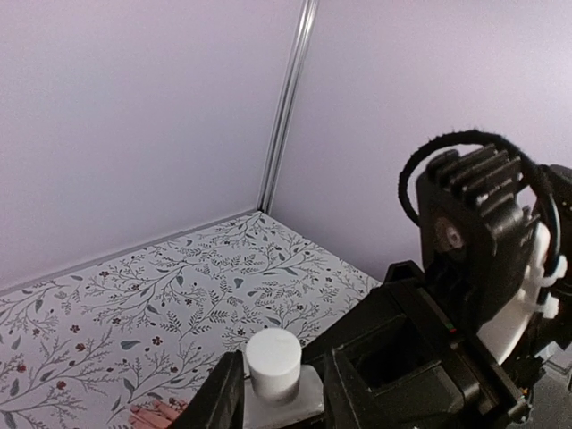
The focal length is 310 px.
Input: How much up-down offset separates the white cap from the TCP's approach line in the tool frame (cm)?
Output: up 1.8
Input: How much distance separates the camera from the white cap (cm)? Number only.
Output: 7.8
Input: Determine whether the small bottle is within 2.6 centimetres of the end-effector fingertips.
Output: yes
